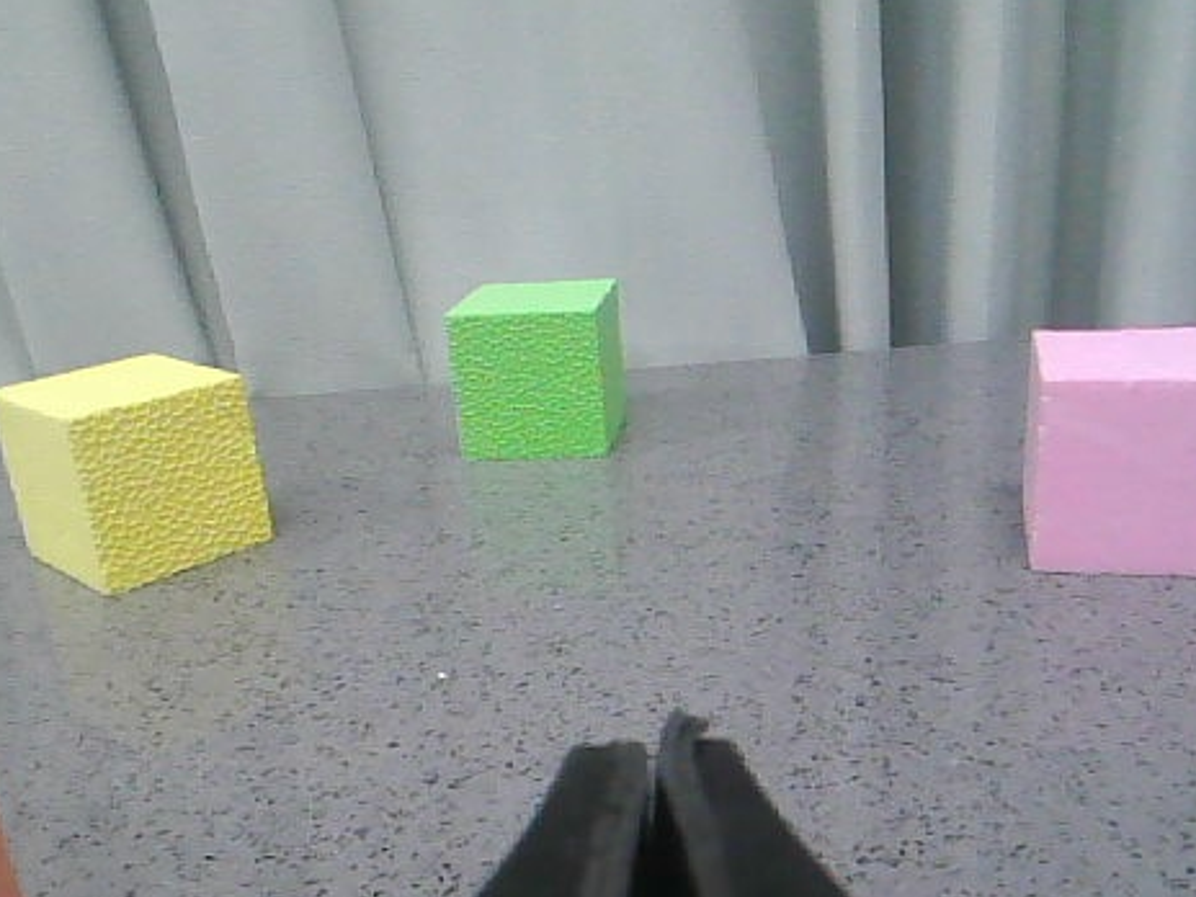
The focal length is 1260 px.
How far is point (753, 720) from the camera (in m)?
0.308
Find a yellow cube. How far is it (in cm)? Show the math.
Pixel: (135, 470)
Opposite edges: (17, 499), (253, 445)
Size in the image = √((253 - 17)² + (499 - 445)²) = 242 px
Real size ≈ 8.1 cm
Distance = focal length × real size / size in the image = 1260 × 8.1 / 242 = 42.2 cm
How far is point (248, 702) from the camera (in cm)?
33.6
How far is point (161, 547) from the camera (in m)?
0.415
